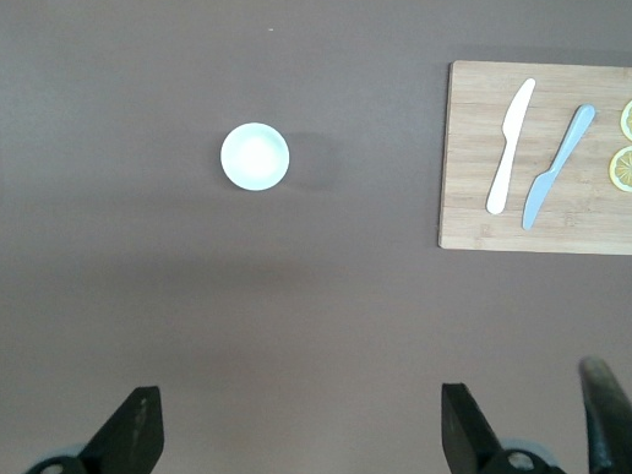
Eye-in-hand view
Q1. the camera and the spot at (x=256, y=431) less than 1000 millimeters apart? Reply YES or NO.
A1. YES

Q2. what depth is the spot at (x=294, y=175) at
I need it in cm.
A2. 61.5 centimeters

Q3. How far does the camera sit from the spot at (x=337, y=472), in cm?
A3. 69.0 centimeters

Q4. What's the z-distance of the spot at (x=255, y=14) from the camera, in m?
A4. 0.581 meters

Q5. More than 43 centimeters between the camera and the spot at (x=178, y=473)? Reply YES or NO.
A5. YES

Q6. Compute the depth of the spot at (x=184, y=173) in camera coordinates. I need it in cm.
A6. 61.9 centimeters

